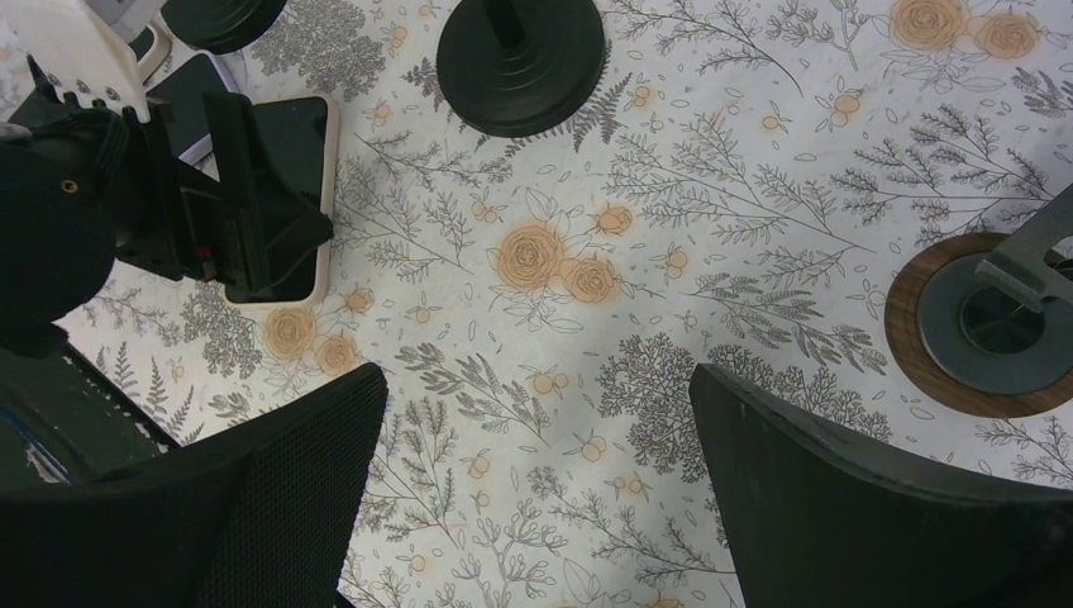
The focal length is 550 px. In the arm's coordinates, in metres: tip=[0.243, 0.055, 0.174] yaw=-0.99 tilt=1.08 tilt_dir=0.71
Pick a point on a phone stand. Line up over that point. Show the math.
Phone stand: pixel (523, 47)
Where the gripper would land: (610, 397)
Error right in the picture ≈ -0.046 m
Error up in the picture ≈ 0.217 m
Picture right, in the arm's axes = (cos(yaw), sin(yaw)) = (cos(-0.99), sin(-0.99)) = (0.549, -0.836)
Picture up, in the arm's axes = (-sin(yaw), cos(yaw)) = (0.836, 0.549)
Move = error right × picture right + error up × picture up = -0.046 × (0.549, -0.836) + 0.217 × (0.836, 0.549) = (0.156, 0.158) m
Goal = tip + move = (0.243, 0.055) + (0.156, 0.158) = (0.399, 0.213) m
Distance to move = √(0.156² + 0.158²) = 0.222 m
Lined up before moving (within 0.02 m)? 0.222 ≥ 0.02, so no
